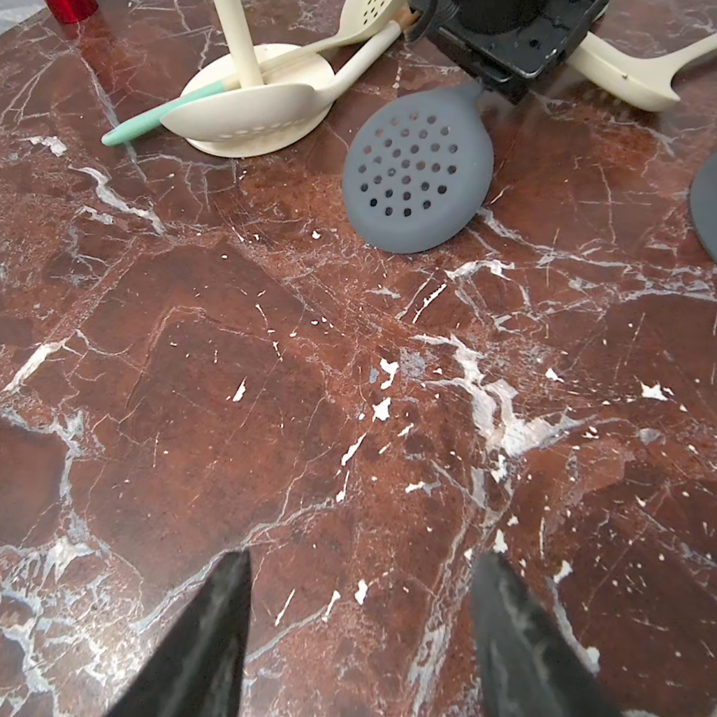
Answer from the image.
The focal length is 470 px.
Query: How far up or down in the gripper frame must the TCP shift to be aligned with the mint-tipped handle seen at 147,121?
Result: 4.0 cm up
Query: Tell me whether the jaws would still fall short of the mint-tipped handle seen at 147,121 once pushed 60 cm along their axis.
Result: no
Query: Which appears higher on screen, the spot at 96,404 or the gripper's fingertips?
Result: the spot at 96,404
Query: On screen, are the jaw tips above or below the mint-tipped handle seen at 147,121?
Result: below
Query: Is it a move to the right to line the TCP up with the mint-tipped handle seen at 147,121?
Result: no
